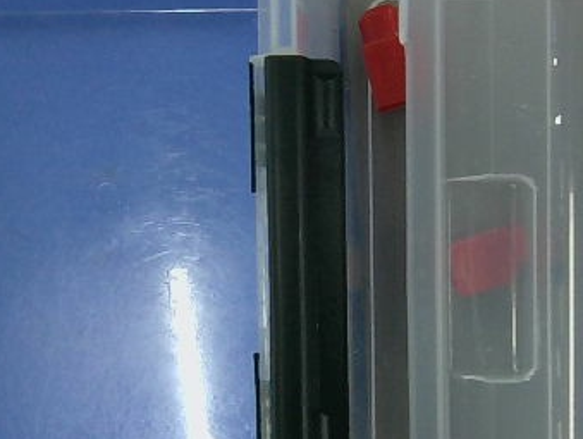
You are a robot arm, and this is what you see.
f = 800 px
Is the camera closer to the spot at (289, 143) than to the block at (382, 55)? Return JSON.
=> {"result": true}
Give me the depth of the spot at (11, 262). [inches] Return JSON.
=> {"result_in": 20.2}
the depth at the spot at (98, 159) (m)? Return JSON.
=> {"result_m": 0.506}
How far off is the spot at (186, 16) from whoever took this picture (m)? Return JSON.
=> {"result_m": 0.498}
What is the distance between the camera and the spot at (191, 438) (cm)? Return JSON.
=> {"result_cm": 50.8}
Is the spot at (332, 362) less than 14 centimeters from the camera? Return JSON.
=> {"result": false}
